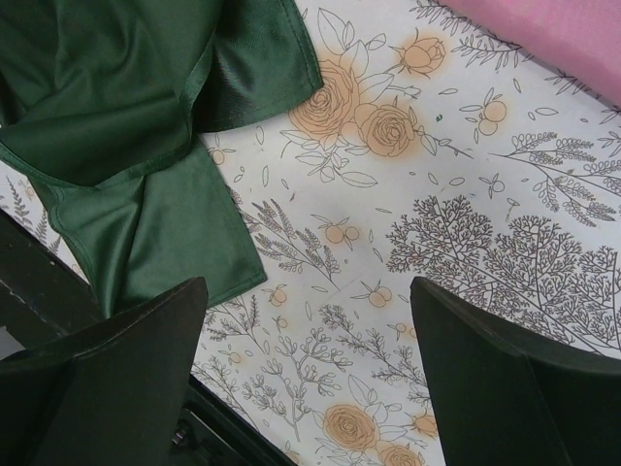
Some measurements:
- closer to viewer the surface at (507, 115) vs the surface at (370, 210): The surface at (507, 115)
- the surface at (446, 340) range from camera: 11 centimeters
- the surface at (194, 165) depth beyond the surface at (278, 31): 4 centimeters
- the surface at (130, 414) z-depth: 9 centimeters
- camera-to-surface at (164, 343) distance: 11 centimeters
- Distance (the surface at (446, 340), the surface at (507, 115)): 13 centimeters
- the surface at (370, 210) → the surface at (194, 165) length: 12 centimeters
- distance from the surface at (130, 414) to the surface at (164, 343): 2 centimeters
